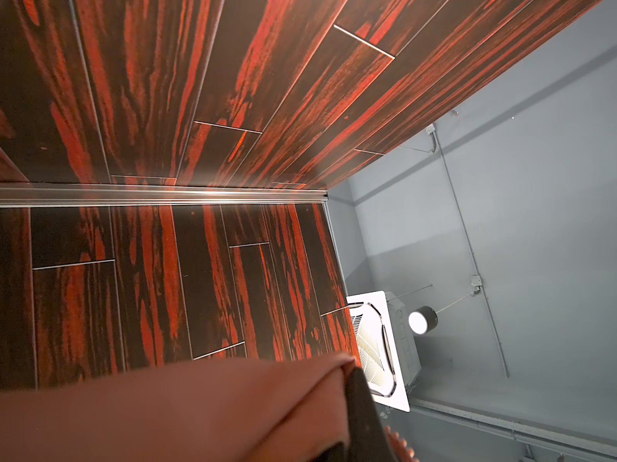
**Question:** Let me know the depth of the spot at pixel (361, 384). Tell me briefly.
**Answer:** The distance between the lens and the spot at pixel (361, 384) is 8.0 cm.

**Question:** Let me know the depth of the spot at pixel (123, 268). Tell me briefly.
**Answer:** The distance between the lens and the spot at pixel (123, 268) is 59.8 cm.

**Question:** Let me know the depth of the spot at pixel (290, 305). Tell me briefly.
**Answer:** The distance between the lens and the spot at pixel (290, 305) is 74.8 cm.

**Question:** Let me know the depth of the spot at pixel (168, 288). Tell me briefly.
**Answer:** The distance between the lens and the spot at pixel (168, 288) is 62.3 cm.

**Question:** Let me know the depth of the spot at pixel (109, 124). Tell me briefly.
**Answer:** The distance between the lens and the spot at pixel (109, 124) is 41.9 cm.

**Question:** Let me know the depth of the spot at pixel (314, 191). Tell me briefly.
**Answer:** The distance between the lens and the spot at pixel (314, 191) is 86.8 cm.

